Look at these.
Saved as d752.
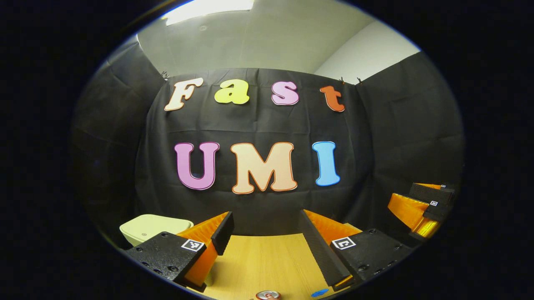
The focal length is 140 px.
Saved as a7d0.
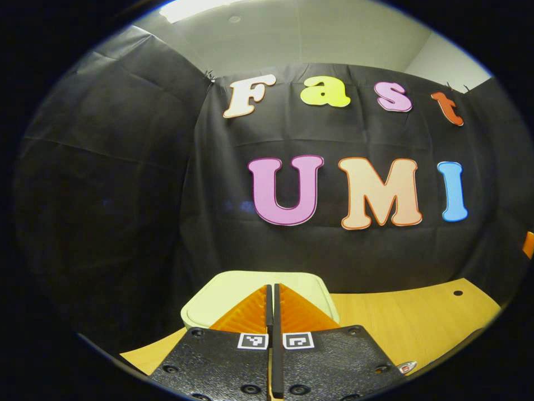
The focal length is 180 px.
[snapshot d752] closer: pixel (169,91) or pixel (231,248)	pixel (231,248)
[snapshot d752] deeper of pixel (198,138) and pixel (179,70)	pixel (179,70)
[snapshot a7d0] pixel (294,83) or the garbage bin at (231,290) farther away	pixel (294,83)
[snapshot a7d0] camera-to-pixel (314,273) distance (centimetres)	69
